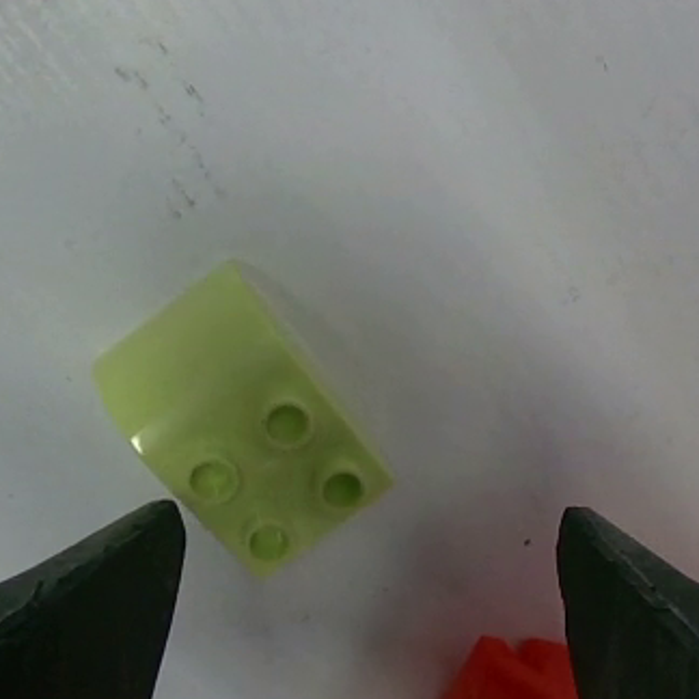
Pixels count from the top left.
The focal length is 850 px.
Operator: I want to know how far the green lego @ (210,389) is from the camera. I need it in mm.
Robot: Roughly 142 mm from the viewpoint.
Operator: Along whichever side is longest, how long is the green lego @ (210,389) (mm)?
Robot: I'd guess 47 mm.
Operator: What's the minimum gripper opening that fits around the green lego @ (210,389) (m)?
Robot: It measures about 0.030 m.
